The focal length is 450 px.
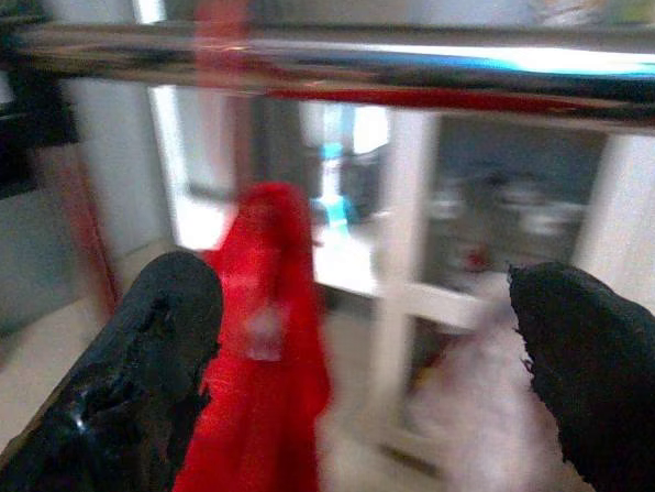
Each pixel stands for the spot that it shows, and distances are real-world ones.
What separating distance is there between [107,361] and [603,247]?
0.663m

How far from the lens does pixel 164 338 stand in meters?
0.072

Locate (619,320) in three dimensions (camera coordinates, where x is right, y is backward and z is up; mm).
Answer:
(48, -72, -12)

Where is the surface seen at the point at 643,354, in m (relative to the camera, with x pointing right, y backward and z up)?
(0.047, -0.066, -0.016)

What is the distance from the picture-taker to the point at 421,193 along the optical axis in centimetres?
69.7

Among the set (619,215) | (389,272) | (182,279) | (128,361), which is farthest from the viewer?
(389,272)

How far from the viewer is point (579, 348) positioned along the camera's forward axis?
0.079m

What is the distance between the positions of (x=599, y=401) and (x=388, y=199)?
0.673 metres

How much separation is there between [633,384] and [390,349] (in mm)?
813

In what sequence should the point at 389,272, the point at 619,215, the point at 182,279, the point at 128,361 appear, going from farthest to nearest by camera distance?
the point at 389,272
the point at 619,215
the point at 182,279
the point at 128,361

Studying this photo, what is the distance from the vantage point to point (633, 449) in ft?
0.220

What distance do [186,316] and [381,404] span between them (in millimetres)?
904

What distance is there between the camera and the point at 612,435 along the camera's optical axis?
0.071m

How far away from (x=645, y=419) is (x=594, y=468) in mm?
17

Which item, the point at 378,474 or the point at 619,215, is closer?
the point at 619,215

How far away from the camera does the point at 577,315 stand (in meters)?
0.080

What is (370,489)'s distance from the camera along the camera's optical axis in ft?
3.030

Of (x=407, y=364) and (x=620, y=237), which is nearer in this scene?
(x=620, y=237)

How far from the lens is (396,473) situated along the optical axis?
95.7cm

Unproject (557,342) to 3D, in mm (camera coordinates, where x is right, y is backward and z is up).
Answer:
(45, -85, -19)

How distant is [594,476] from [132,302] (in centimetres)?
8.4

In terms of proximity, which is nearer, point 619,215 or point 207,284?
point 207,284

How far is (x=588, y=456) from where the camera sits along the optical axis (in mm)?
76
